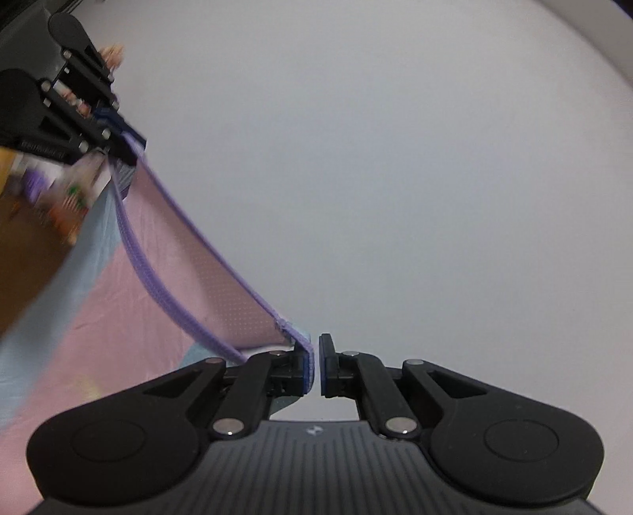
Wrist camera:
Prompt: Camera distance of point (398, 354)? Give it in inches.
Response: Close to 23.2in.

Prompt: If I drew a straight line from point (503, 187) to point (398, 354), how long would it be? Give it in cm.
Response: Close to 43.2cm.

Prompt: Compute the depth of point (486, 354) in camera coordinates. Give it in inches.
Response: Its depth is about 21.7in.

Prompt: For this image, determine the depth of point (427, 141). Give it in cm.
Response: The camera is 56.9cm from point (427, 141).

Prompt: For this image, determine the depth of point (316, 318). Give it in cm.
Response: 62.4cm, roughly.

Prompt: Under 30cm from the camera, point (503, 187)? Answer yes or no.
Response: No.

